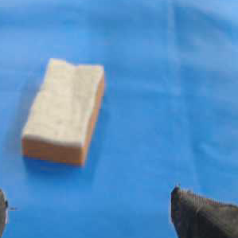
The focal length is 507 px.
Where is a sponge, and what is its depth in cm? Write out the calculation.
Position in the image: (65, 113)
Opposite edges: (33, 102), (96, 120)
Span in pixels = √((96 − 33)² + (120 − 102)²) = 66 px
Physical span ≈ 6.1 cm
Depth = focal length × physical span ÷ span in pixels = 507 × 6.1 ÷ 66 = 46.9 cm
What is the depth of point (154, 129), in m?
0.482
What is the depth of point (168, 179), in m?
0.444
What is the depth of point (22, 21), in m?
0.581
